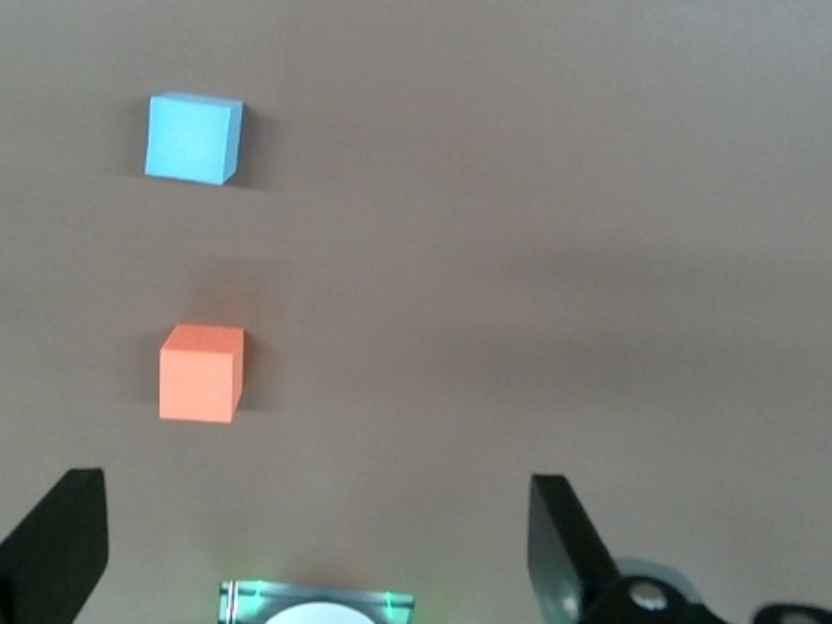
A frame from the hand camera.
[request] Do the fingers need to come up or go down in the wrist cam's view to aim at the blue block @ x=192, y=127?
Options: down | up
[reply] up
[request] gripper to the blue block @ x=192, y=127: go left or go right?
Options: left | right
[reply] left
[request] How far does the hand need to go straight ahead to be even with the blue block @ x=192, y=127?
Options: 0.25 m | 0.62 m | 0.16 m | 0.39 m
[reply] 0.39 m
